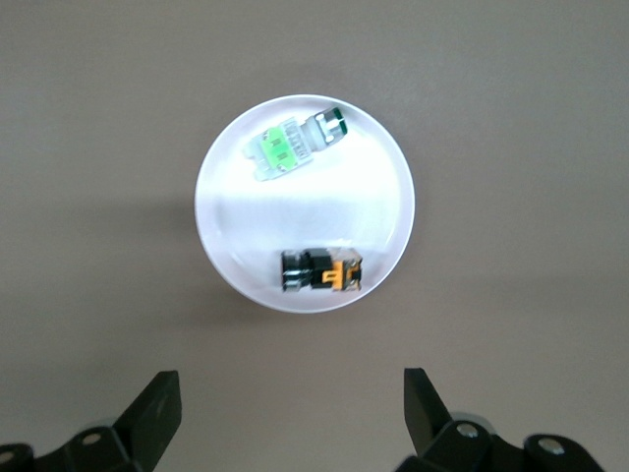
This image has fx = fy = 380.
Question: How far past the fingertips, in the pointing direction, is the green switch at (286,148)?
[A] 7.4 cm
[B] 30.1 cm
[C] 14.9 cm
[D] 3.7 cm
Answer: C

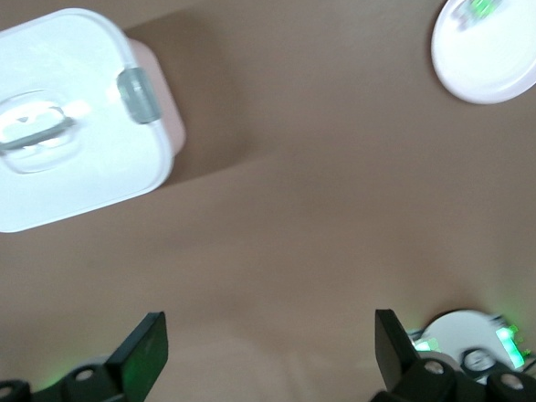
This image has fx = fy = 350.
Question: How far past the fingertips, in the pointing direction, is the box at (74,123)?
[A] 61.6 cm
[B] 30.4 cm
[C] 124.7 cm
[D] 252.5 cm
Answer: B

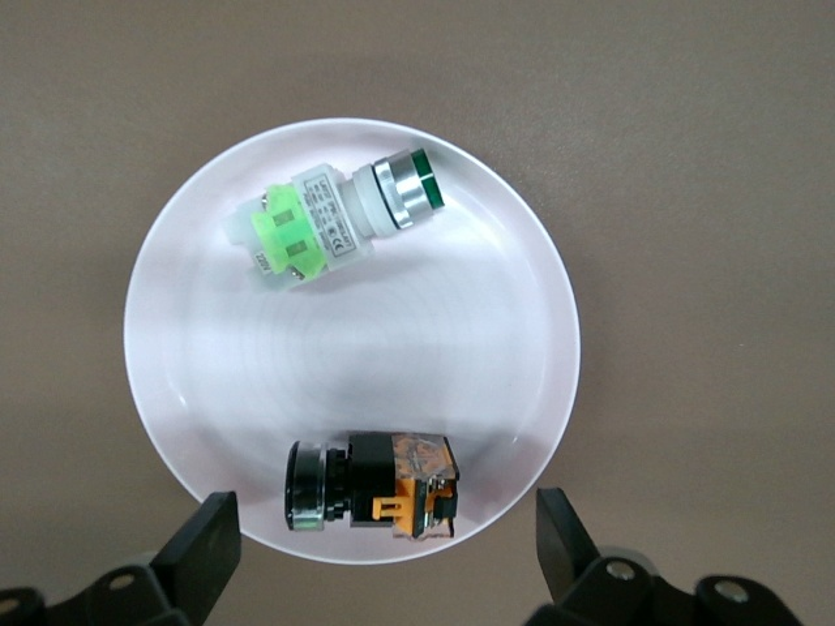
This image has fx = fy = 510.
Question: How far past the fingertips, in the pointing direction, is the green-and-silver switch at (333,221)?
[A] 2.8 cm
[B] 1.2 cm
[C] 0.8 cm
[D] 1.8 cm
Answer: A

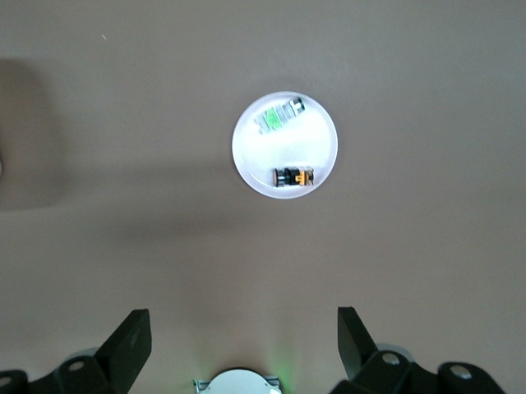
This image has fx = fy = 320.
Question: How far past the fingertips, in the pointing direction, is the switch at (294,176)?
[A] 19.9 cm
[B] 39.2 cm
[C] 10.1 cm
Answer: B

